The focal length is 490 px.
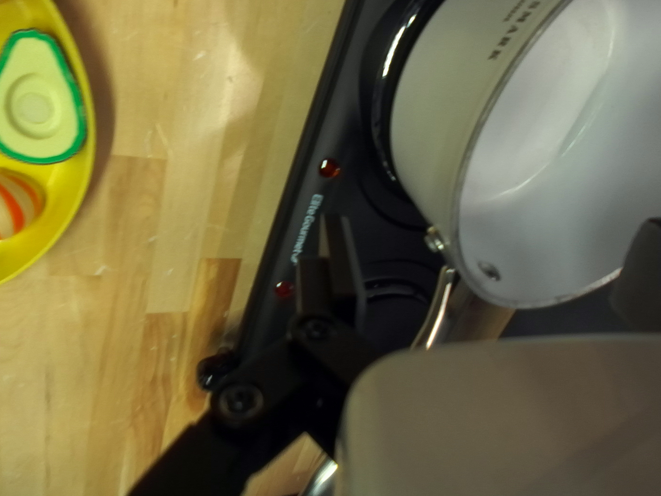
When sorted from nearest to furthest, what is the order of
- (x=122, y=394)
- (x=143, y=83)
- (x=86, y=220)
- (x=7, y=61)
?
(x=7, y=61) → (x=143, y=83) → (x=86, y=220) → (x=122, y=394)

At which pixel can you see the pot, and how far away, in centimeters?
[429, 120], 22.1 centimeters

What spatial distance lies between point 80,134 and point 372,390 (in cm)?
24.4

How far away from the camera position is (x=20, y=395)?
1.214ft

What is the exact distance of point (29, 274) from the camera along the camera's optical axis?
0.315m

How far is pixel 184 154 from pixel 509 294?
8.46 inches

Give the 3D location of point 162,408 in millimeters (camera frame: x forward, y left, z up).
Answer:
(449, 159, -152)

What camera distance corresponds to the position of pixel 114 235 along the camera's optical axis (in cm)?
32.7

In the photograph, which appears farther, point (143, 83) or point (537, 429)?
point (143, 83)

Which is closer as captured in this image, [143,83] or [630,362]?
[630,362]

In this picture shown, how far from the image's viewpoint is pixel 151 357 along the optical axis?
0.407m

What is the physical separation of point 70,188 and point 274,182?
0.140m

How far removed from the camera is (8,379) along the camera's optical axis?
0.356 metres

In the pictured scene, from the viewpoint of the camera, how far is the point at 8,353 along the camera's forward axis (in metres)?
0.344

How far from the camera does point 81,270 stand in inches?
13.05

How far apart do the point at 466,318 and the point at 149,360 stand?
350 mm

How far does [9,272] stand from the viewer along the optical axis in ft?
0.936

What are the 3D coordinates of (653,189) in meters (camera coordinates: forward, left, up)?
(0.310, -0.192, 0.035)
